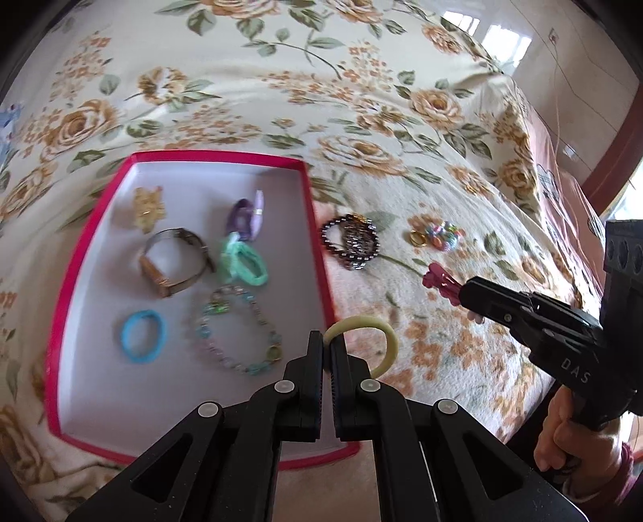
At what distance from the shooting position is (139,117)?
0.940ft

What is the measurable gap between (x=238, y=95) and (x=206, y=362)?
0.48m

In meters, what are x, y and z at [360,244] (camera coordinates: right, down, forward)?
(0.037, -0.031, 0.262)

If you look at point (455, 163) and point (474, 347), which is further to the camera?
point (455, 163)

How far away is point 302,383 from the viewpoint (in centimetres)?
8.0

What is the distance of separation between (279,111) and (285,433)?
48.5 centimetres

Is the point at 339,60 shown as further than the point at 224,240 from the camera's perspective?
Yes

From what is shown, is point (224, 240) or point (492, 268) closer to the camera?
point (224, 240)

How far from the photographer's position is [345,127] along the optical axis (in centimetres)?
41.5

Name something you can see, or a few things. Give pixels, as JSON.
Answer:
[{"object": "pale yellow rubber hair ring", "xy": [371, 333]}]

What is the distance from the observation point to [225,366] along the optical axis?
0.514ft

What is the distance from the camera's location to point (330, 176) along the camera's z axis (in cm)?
31.7

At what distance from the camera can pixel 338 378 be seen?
83 mm

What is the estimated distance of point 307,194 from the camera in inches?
9.97

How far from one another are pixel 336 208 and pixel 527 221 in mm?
546

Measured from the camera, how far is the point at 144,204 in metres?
0.18

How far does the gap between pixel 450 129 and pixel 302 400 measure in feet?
2.58

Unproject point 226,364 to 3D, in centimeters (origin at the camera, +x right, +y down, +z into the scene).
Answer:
(-6.9, 6.4, 15.7)
